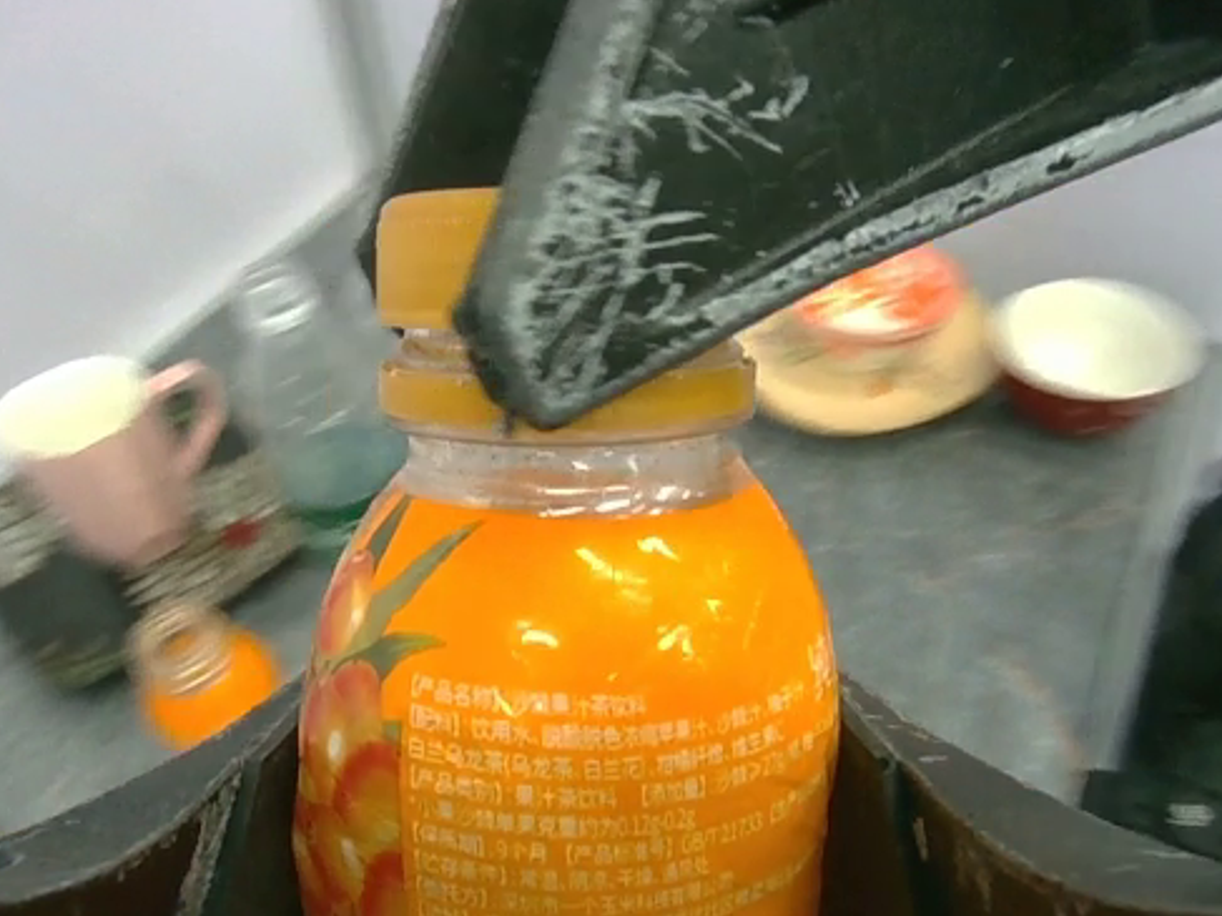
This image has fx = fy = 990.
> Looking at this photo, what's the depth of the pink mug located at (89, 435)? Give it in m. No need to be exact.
Approx. 0.57 m.
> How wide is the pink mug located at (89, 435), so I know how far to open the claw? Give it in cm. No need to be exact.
Approx. 12 cm.
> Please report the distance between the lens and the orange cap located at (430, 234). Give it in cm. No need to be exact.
Approx. 9 cm.
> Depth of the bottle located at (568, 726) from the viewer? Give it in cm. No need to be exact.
Approx. 9 cm.
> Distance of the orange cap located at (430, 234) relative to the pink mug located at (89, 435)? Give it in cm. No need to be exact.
Approx. 55 cm.
